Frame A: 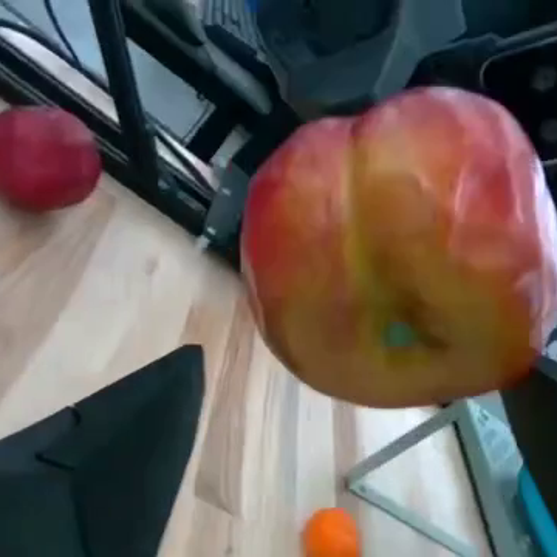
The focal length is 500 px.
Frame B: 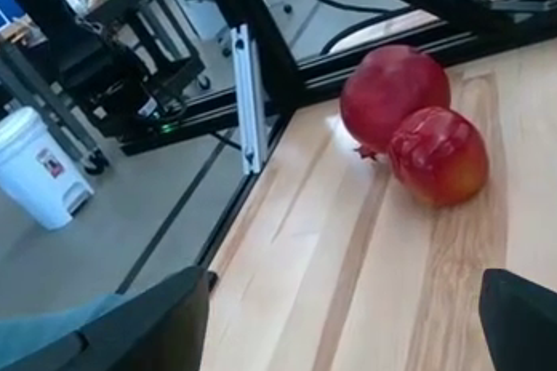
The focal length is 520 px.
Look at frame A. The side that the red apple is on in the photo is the right.
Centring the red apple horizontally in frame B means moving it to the left.
